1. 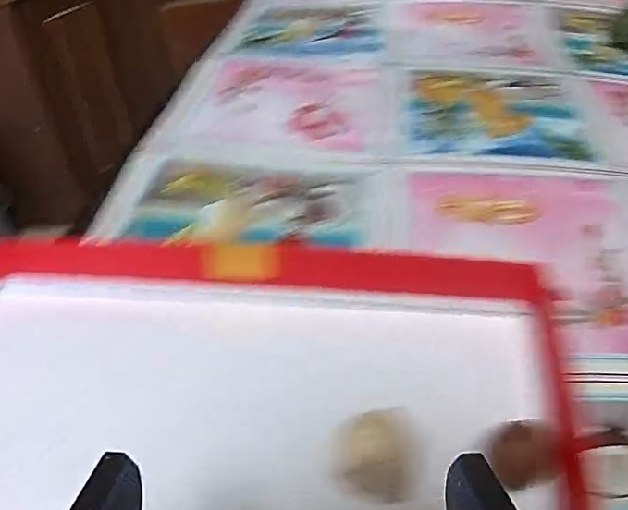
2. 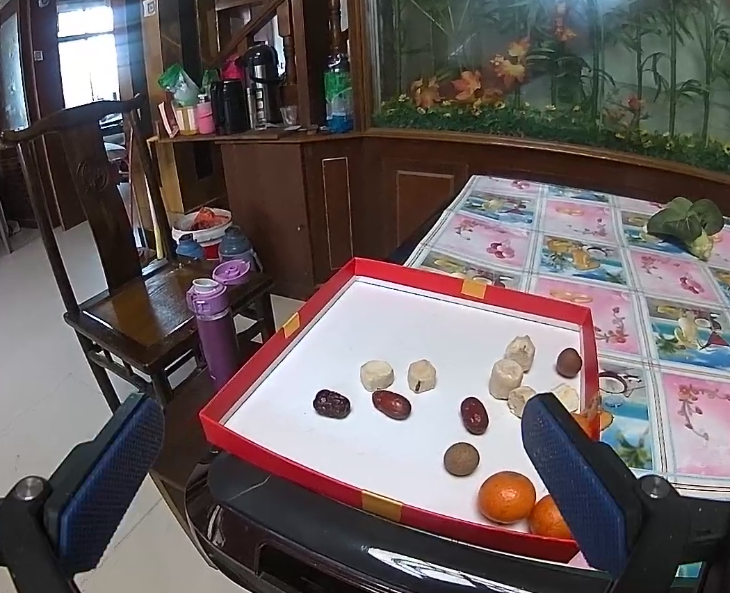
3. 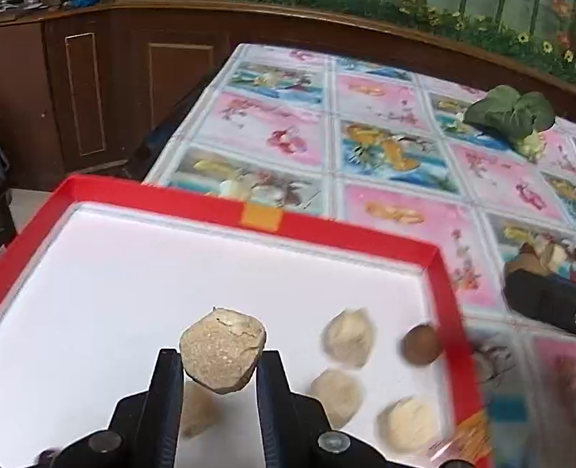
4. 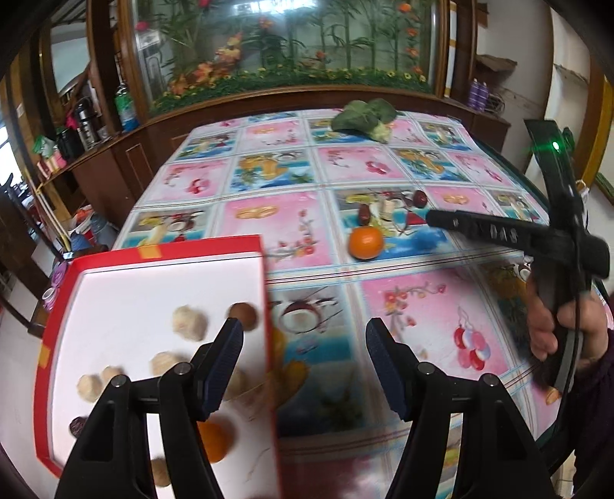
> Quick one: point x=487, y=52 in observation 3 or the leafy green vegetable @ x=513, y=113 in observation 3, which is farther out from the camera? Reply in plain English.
It would be point x=487, y=52 in observation 3.
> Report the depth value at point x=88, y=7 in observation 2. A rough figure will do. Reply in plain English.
Approximately 322 centimetres.
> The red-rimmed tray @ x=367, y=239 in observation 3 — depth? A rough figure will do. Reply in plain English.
I'd say 27 centimetres.
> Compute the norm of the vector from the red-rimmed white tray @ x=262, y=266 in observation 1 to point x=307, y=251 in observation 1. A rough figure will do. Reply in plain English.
About 2 centimetres, straight-line.
